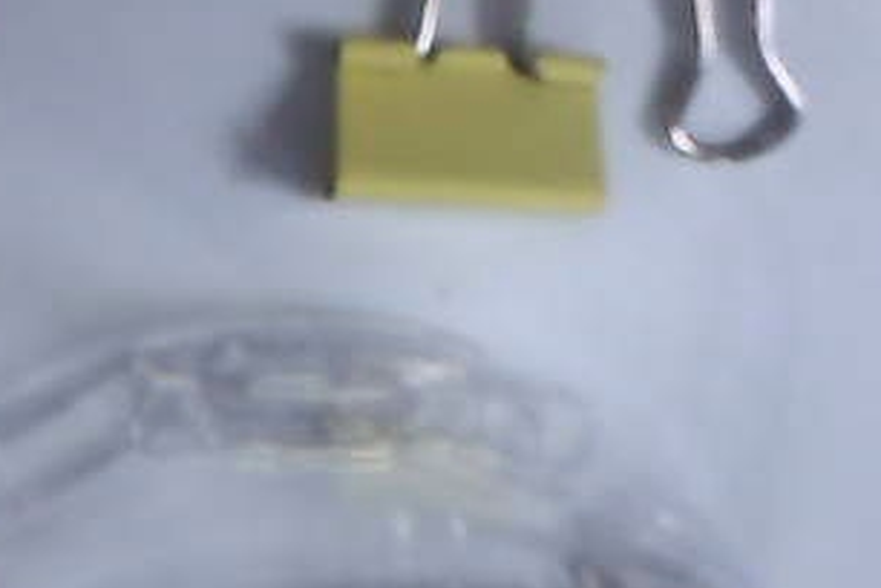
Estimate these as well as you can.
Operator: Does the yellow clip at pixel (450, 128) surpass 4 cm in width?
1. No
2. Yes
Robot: 1
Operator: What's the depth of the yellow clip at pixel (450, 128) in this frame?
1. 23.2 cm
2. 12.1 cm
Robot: 2
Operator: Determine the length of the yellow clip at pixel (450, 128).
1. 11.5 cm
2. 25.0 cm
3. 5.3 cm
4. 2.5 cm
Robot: 4
